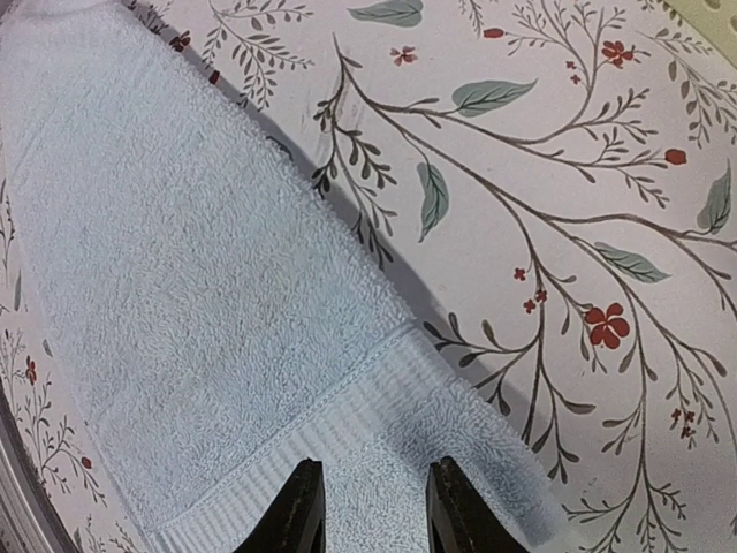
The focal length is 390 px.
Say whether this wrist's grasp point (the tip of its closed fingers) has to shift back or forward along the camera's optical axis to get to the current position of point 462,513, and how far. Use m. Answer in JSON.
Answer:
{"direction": "back", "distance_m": 0.027}

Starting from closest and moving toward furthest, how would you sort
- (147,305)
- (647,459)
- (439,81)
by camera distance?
(647,459) → (439,81) → (147,305)

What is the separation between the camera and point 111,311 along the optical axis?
16.5cm

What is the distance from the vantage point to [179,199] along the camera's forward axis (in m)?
0.160

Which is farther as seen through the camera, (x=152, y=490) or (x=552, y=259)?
(x=152, y=490)

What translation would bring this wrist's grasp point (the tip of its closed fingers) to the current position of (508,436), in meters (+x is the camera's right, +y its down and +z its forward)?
(0.043, 0.000, 0.022)

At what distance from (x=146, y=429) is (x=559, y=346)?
0.577ft

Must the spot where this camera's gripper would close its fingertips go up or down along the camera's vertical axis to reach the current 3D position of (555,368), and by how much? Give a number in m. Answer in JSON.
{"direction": "up", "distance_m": 0.022}

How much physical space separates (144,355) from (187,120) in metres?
0.112

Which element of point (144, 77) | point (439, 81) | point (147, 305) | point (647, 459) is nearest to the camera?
point (647, 459)

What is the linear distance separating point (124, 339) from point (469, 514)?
0.167 meters

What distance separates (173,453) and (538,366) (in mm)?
154

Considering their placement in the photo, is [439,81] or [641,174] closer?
[641,174]

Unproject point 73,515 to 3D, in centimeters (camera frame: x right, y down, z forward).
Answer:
(-19.2, 15.6, 16.9)

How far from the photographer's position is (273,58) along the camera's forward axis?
6.14 inches

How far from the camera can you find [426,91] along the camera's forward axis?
135 mm

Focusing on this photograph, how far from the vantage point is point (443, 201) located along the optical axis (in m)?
0.130

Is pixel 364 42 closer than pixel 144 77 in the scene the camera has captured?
Yes

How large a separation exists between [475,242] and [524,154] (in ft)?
0.118

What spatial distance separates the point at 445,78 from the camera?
0.440 ft

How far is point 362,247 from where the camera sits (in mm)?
136

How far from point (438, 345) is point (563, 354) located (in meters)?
0.042

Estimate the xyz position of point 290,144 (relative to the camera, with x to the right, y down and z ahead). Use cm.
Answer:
(-3.2, -5.1, 14.8)

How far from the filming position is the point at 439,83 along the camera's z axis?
0.134m

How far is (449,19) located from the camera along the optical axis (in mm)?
136

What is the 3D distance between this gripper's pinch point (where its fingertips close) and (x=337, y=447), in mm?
38

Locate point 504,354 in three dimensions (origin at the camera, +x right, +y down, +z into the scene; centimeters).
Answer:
(4.3, 2.6, 12.0)
